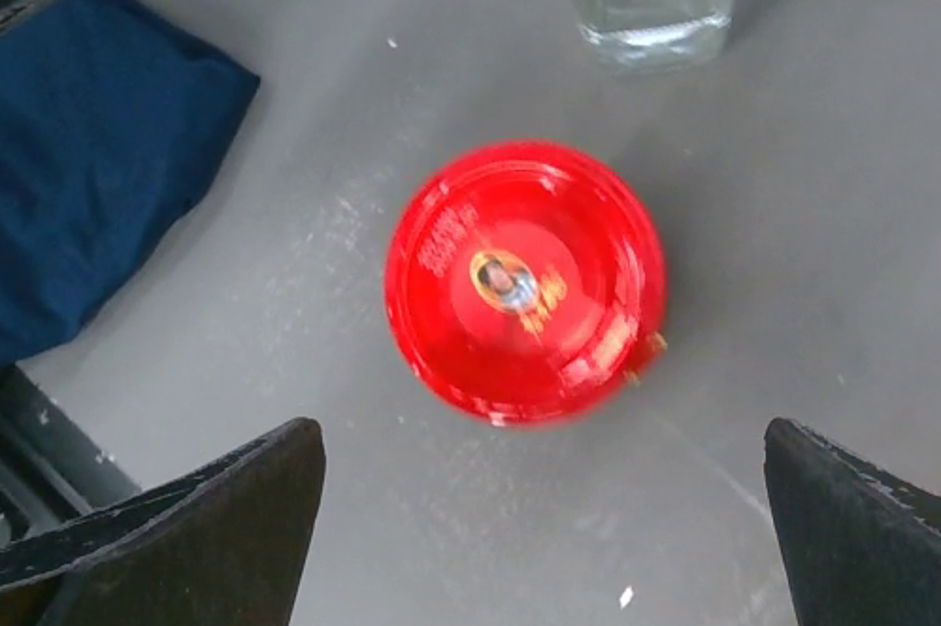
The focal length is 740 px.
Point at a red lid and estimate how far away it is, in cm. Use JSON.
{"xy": [527, 274], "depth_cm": 16.8}
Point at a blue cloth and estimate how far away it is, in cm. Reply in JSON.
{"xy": [99, 114], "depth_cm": 29.9}
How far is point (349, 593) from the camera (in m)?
0.321
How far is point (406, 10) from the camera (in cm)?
30.8
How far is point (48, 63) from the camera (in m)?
0.300
